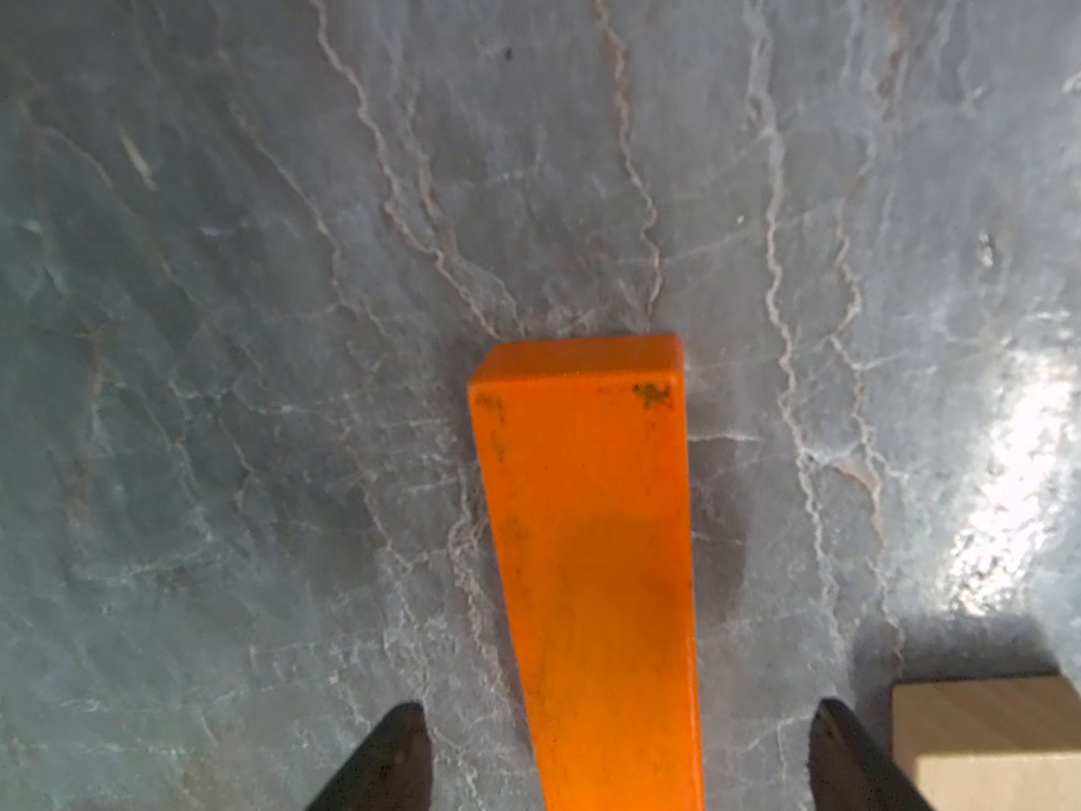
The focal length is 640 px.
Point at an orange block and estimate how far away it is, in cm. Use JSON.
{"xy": [577, 407], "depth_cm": 8.7}
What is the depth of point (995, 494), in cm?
10.1
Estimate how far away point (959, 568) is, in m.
0.11
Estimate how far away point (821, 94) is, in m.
0.08
